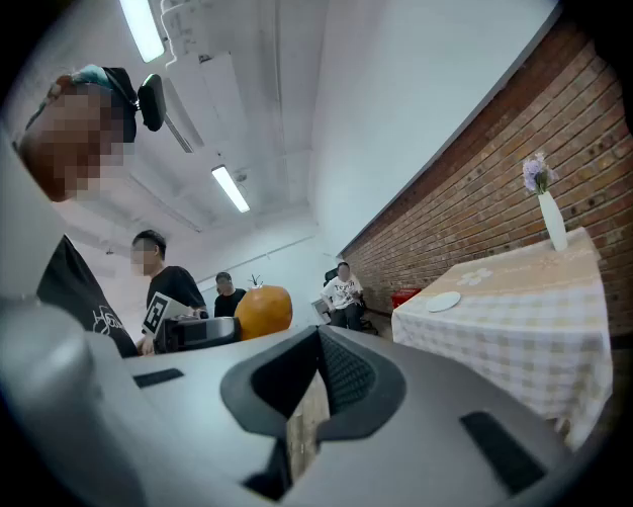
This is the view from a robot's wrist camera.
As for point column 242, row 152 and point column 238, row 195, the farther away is point column 238, row 195.
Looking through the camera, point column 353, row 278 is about 2.33 m away.
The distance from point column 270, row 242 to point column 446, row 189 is 3.57 m.
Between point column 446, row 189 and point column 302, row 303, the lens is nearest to point column 446, row 189.
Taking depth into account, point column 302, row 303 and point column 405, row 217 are 2.81 m apart.
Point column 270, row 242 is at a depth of 3.74 m.
